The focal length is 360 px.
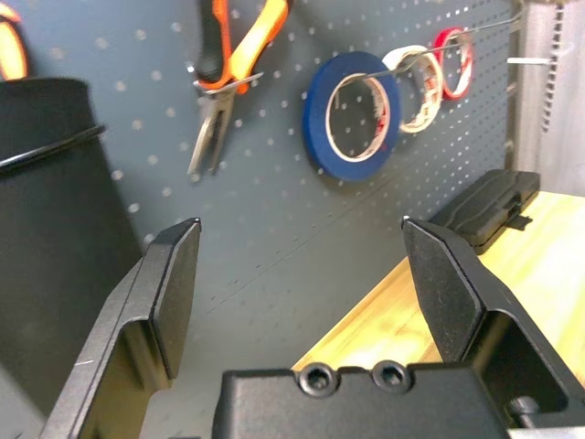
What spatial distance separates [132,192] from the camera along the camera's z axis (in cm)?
22.6

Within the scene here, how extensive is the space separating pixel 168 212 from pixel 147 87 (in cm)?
8.0

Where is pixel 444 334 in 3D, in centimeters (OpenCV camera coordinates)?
(4.2, 3.2, 9.8)

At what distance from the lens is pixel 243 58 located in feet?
0.76

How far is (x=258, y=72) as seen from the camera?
268 millimetres

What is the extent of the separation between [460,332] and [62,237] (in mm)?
148

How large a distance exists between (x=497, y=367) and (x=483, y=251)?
18.08 inches

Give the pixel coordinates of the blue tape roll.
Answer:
(351,115)

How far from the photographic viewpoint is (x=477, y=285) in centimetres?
8.6

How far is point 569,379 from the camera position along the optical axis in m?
0.07

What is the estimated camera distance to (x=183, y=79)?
23.3 centimetres

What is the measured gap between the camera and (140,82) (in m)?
0.22

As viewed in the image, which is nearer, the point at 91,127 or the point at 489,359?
the point at 489,359

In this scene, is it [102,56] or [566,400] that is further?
[102,56]

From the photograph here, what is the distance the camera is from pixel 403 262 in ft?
1.57

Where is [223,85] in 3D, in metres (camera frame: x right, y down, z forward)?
(-0.044, -0.088, 0.235)

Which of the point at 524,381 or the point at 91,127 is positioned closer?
the point at 524,381
